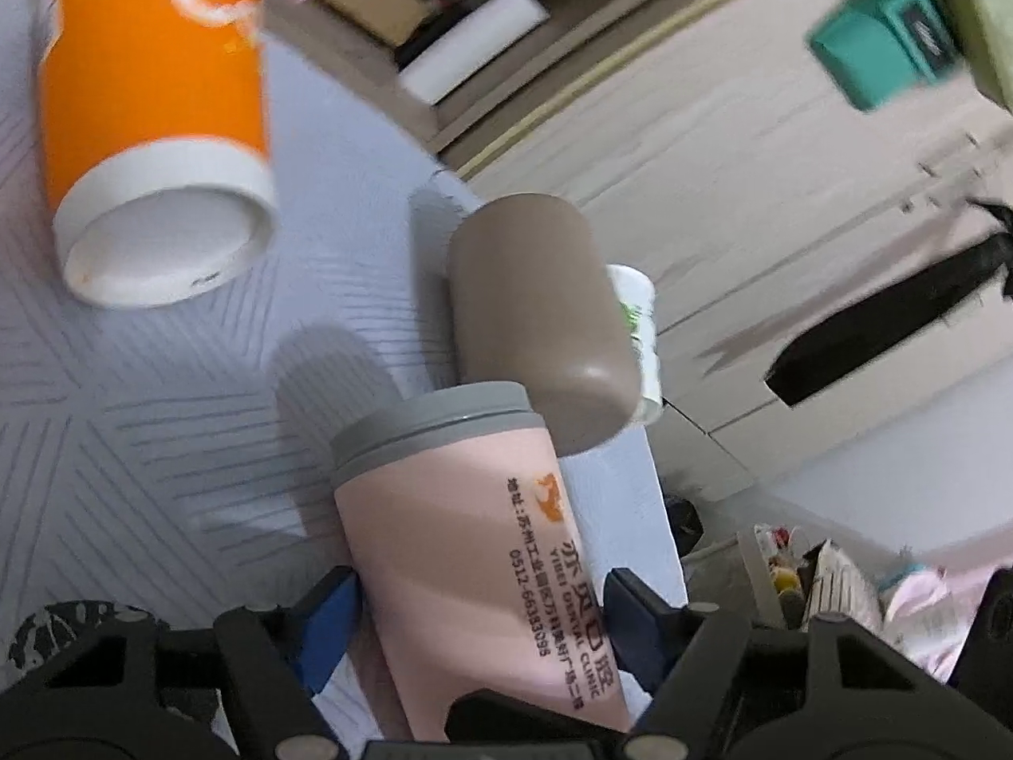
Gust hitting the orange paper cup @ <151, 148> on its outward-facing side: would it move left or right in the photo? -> right
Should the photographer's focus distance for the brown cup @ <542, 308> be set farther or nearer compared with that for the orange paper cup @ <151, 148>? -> farther
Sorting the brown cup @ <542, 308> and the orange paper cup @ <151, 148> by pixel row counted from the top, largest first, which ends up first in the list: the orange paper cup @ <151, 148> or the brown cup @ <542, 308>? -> the brown cup
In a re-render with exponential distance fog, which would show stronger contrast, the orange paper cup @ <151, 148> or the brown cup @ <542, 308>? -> the orange paper cup
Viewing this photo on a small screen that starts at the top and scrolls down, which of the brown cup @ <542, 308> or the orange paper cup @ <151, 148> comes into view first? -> the orange paper cup
